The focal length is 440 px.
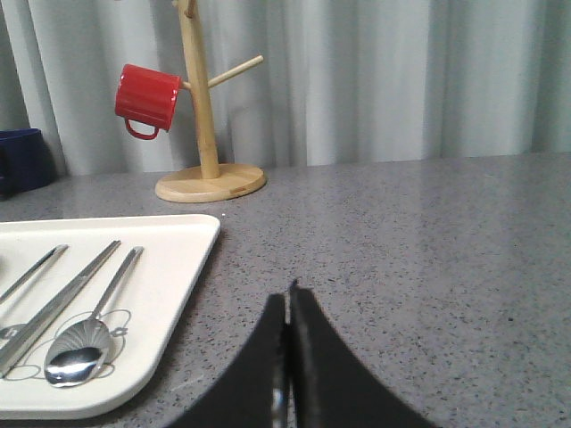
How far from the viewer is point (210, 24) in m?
0.630

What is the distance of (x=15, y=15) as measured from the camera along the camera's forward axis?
638 millimetres

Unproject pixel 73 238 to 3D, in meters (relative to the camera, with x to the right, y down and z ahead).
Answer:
(-0.215, 0.036, 0.455)

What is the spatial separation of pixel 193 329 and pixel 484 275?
22.1 cm

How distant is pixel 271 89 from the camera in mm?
653

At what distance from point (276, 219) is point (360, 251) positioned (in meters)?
0.116

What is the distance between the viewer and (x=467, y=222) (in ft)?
1.431

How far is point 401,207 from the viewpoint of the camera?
0.487 meters

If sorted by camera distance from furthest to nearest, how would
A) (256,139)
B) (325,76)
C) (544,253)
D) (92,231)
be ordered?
(256,139) > (325,76) > (92,231) > (544,253)

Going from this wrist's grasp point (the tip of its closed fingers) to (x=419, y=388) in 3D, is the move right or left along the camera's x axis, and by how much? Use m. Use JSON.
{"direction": "right", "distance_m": 0.070}

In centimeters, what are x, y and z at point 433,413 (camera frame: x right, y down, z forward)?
(7.5, 10.4, 22.0)

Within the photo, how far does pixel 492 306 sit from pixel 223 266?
0.691 feet

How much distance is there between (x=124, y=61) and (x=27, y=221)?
29.3 centimetres

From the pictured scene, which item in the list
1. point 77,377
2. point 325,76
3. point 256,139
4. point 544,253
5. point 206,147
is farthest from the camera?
point 256,139

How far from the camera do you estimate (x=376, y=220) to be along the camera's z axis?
456 millimetres

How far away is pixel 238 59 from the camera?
63.2 cm

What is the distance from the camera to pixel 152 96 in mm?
520

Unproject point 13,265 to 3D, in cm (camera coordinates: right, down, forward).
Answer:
(-24.5, 5.6, 40.4)

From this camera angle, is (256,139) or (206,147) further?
(256,139)

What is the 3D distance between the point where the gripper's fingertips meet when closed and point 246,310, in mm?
206

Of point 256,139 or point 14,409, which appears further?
point 256,139

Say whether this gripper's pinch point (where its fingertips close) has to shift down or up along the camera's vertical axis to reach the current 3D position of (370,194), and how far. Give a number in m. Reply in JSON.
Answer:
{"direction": "up", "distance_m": 0.043}

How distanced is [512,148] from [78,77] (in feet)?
2.152

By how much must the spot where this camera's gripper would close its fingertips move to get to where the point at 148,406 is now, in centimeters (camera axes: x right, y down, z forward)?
(-7.5, 7.6, 12.0)

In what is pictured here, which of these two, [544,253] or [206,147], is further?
[206,147]

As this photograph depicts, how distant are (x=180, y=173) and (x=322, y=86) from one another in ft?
0.784

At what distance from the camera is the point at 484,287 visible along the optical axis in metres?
0.325
